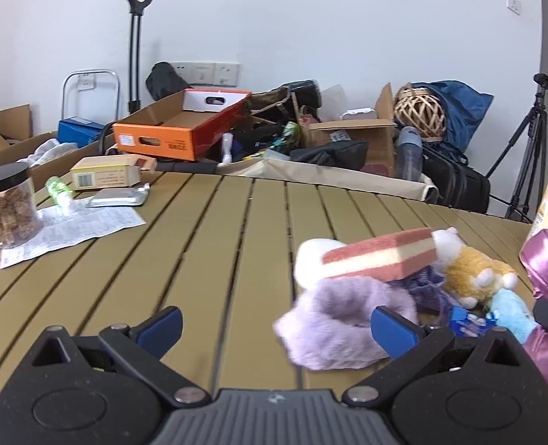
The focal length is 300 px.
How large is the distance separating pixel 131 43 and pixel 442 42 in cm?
112.2

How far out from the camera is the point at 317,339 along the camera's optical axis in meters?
0.174

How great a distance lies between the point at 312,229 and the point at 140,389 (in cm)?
36.0

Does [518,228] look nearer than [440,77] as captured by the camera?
Yes

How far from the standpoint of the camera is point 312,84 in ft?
2.777

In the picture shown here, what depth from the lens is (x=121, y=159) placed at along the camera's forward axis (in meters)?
0.482

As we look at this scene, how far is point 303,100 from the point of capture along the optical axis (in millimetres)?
866

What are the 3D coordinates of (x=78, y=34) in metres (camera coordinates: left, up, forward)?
(0.817, 0.800, 0.846)

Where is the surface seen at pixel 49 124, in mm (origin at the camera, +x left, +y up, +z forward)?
(1019, 457, 1004)

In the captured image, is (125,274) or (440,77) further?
(440,77)

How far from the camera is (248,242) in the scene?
0.355 metres

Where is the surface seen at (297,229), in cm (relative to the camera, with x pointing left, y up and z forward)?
(-3.2, -0.9, 40.0)

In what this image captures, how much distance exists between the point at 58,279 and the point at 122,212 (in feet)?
0.525

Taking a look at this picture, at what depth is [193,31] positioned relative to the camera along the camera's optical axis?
904 mm

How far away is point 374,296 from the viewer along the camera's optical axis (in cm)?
18.9

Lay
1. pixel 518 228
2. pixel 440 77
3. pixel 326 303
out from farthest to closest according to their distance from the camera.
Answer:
pixel 440 77 > pixel 518 228 > pixel 326 303

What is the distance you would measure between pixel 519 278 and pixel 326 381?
373mm

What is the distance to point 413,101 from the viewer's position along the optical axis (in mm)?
889

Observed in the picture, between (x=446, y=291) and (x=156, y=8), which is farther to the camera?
(x=156, y=8)

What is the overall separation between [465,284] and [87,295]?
37.4cm

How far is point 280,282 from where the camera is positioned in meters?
0.294

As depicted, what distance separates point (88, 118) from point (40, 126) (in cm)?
30.5

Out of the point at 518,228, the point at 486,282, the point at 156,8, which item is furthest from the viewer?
the point at 156,8
